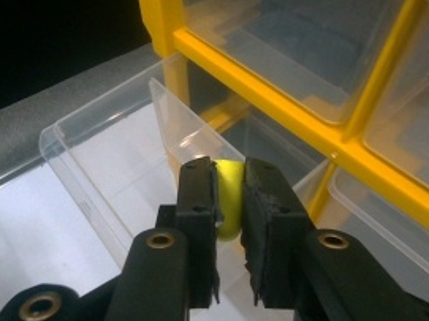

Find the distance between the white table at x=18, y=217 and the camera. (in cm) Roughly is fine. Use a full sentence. In this image, the depth of the white table at x=18, y=217 is roughly 37 cm.
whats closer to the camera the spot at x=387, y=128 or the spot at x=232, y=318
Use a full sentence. Between the spot at x=387, y=128 and the spot at x=232, y=318, the one closer to the camera is the spot at x=387, y=128.
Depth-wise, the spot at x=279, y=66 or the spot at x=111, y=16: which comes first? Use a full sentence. Comparing the spot at x=279, y=66 and the spot at x=111, y=16, the smaller distance from the camera belongs to the spot at x=279, y=66.
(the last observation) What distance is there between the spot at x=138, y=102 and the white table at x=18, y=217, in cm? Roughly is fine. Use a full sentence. The straight-line distance between the spot at x=138, y=102 and the white table at x=18, y=217 is 25 cm.
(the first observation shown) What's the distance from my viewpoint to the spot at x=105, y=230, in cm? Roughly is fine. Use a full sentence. Seen from the camera, the spot at x=105, y=230 lies at a depth of 15 cm.
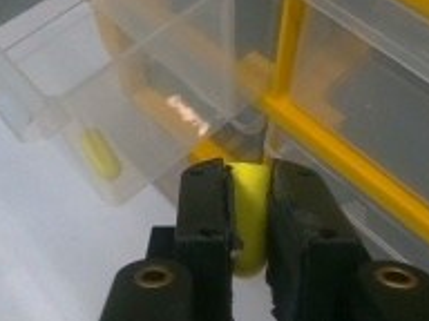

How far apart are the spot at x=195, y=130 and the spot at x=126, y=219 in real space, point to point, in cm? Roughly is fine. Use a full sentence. The spot at x=126, y=219 lies at a distance from the spot at x=195, y=130 of about 15 cm.
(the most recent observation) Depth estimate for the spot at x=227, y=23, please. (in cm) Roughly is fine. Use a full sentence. The spot at x=227, y=23 lies at roughly 17 cm from the camera.
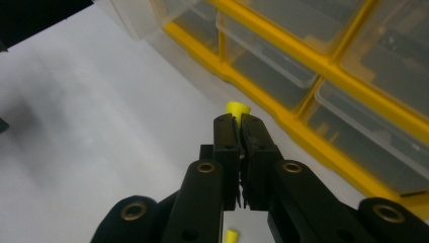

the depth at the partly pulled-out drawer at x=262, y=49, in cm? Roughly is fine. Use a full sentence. The partly pulled-out drawer at x=262, y=49 is at a depth of 20 cm.
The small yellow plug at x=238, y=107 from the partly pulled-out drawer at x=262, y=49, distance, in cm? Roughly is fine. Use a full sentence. A straight line from the small yellow plug at x=238, y=107 to the partly pulled-out drawer at x=262, y=49 would be 11 cm long.
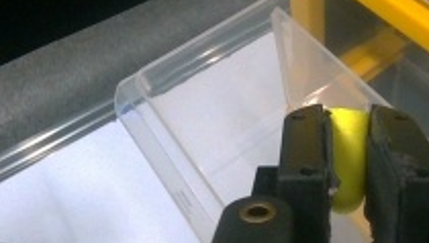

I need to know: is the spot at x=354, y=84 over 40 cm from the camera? No.
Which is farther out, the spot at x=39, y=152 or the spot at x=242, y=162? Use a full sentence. In this photo, of the spot at x=39, y=152 and the spot at x=242, y=162, the more distant one is the spot at x=39, y=152.
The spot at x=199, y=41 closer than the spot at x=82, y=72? Yes.
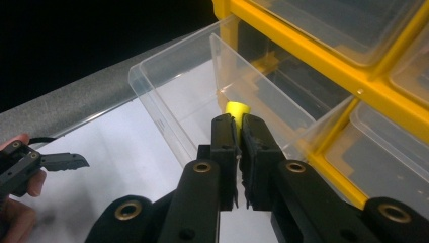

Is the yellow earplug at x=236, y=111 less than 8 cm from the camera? No.
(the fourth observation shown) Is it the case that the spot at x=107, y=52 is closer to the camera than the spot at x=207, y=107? No.
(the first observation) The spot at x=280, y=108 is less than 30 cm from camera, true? Yes.
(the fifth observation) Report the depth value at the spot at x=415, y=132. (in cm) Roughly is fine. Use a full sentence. Along the camera's viewing axis, the spot at x=415, y=132 is 11 cm out.
